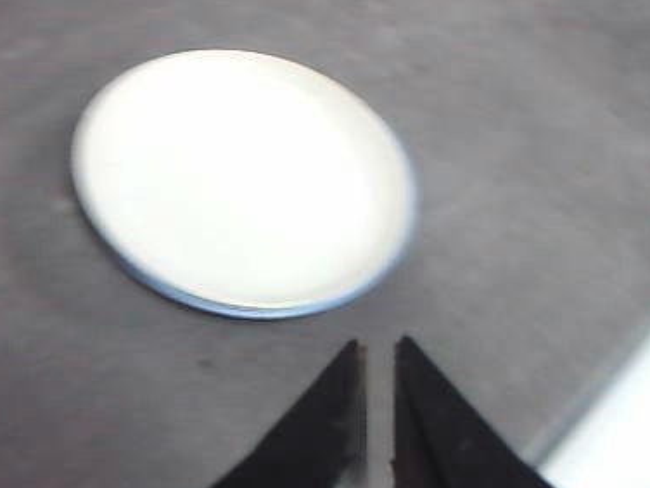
will need to grip the white plate, how wide is it
Measure in cm. Leave out the unit.
Answer:
22.4
